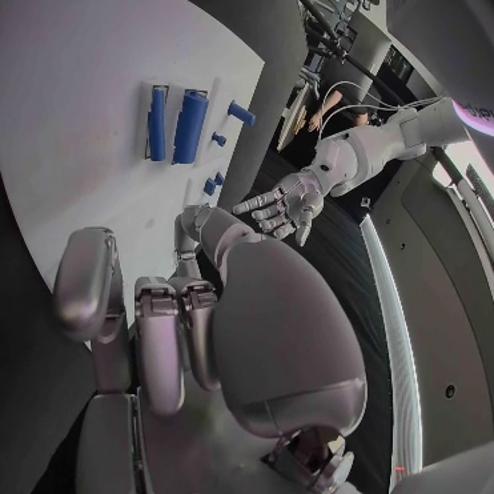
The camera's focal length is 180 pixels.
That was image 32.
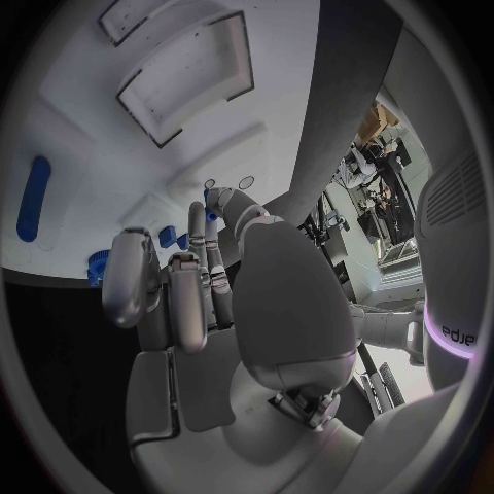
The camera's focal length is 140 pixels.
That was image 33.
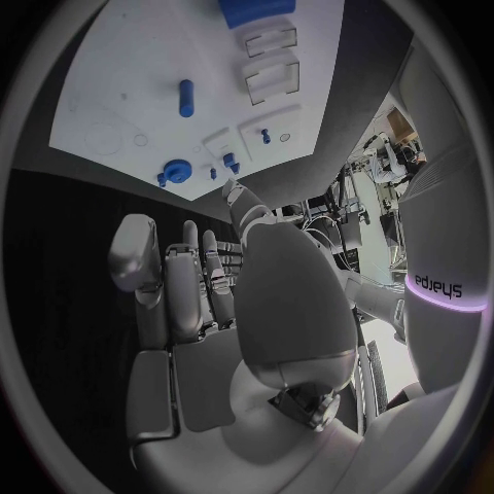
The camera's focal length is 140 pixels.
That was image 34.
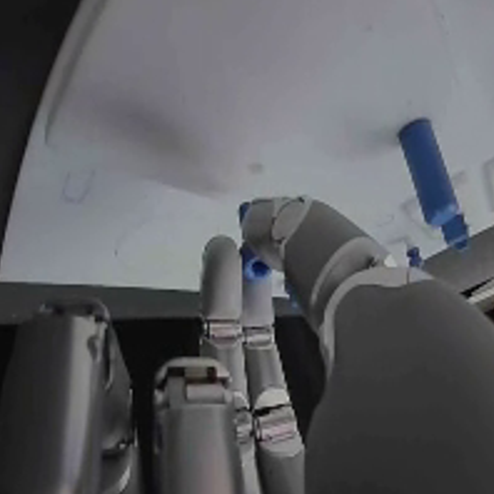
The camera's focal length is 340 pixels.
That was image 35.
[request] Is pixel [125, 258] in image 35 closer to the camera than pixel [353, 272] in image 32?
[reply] yes
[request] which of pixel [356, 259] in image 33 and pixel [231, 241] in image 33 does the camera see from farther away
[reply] pixel [356, 259] in image 33
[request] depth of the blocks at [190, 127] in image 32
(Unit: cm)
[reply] roughly 15.8 cm
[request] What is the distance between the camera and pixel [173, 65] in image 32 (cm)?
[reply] roughly 12.4 cm
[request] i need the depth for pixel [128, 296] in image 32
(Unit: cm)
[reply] roughly 23.1 cm
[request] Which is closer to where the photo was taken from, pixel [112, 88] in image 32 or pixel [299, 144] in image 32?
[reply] pixel [112, 88] in image 32
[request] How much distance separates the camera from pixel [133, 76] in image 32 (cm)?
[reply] roughly 9.6 cm
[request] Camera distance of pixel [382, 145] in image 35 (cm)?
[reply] roughly 16.5 cm
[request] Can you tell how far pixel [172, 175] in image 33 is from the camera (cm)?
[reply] roughly 11.3 cm
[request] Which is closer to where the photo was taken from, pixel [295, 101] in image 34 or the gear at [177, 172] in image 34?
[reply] pixel [295, 101] in image 34
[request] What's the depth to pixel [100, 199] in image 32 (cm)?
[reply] roughly 12.1 cm
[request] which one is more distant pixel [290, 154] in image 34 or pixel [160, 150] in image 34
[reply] pixel [290, 154] in image 34
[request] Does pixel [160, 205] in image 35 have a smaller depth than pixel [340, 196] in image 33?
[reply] yes
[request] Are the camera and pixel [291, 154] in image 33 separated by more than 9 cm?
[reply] yes
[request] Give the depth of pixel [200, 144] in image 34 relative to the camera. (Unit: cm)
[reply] roughly 21.4 cm
